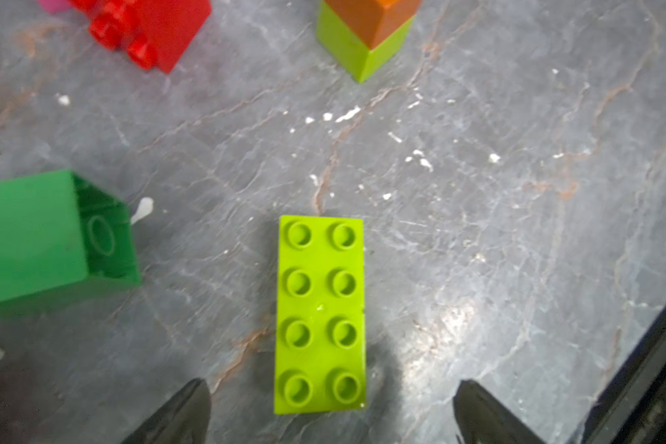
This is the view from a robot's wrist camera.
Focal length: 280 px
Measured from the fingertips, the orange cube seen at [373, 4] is 13.5 centimetres away.
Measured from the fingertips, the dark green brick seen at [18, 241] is 10.2 centimetres away.
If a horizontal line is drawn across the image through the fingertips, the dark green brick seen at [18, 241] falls above it.
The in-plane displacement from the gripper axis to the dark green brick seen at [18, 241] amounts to 8.7 centimetres left and 5.3 centimetres up.
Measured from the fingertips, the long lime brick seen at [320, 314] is 2.8 centimetres away.
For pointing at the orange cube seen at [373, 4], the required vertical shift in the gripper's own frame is up.
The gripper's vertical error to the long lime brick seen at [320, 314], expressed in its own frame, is 2.1 centimetres up.
